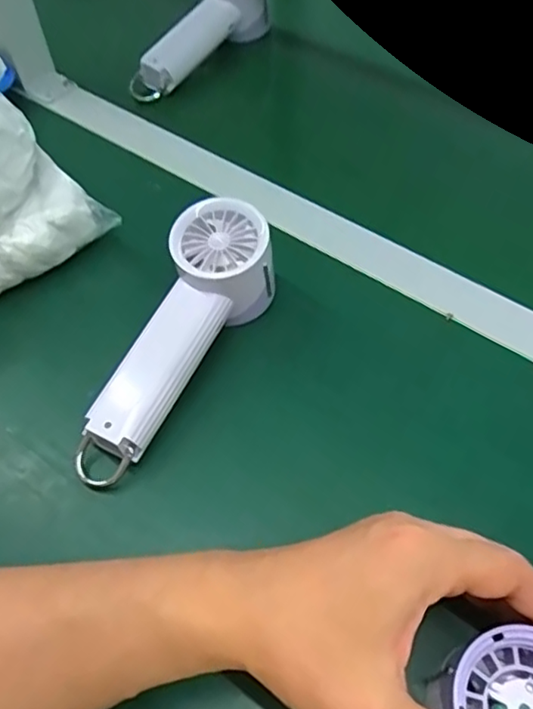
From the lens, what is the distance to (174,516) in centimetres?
38.0

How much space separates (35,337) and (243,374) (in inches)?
7.17

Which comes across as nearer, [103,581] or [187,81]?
[103,581]

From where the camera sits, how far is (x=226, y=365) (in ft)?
1.309

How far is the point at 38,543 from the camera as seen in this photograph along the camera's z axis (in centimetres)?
34.5

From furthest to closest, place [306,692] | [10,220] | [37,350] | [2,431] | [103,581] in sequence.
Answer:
[37,350], [10,220], [2,431], [103,581], [306,692]

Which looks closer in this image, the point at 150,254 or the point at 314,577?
the point at 314,577

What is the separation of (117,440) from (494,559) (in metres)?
0.208

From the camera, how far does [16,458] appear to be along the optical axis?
0.361 metres

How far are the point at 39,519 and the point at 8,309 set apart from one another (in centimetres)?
17.3

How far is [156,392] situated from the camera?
353 millimetres

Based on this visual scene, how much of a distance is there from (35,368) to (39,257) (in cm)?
10.4

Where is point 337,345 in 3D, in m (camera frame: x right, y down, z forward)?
(0.051, -0.006, 0.426)

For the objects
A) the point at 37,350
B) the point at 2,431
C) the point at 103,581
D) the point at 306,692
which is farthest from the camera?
the point at 37,350

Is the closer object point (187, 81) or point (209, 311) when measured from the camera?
point (209, 311)

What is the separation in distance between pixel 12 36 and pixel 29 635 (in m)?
0.522

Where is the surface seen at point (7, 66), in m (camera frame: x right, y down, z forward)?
(-0.229, -0.254, 0.539)

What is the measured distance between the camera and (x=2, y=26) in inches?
21.25

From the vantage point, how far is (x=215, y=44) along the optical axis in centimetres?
60.6

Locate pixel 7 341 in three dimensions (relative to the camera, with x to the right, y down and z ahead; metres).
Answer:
(-0.198, -0.009, 0.458)

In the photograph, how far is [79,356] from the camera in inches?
20.04

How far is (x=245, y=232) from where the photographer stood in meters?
0.385

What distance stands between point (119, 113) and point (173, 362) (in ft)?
1.050
